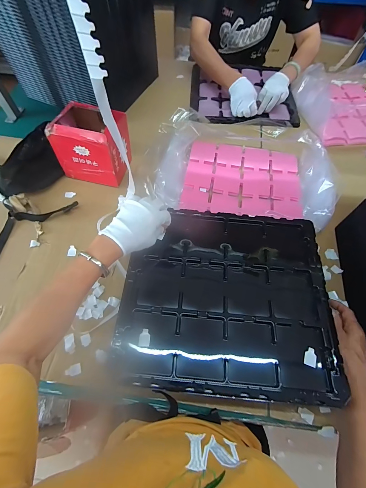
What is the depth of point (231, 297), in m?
0.42
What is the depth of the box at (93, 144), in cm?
63.2
